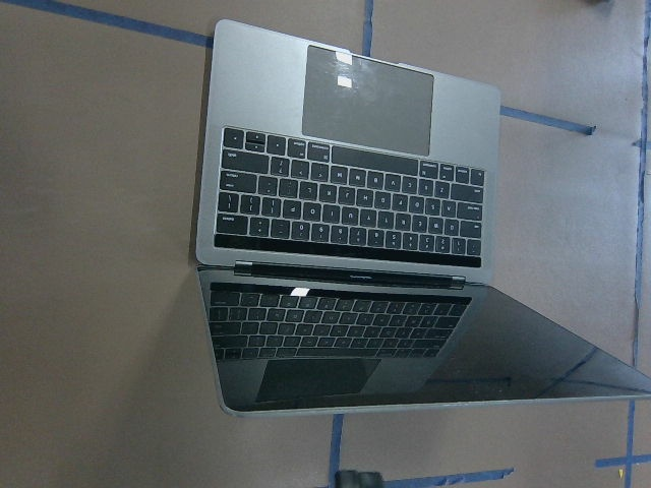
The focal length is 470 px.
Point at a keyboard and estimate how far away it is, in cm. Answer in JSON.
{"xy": [290, 192], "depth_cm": 42.6}
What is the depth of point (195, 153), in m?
0.406
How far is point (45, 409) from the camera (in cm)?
36.1
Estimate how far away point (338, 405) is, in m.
0.232
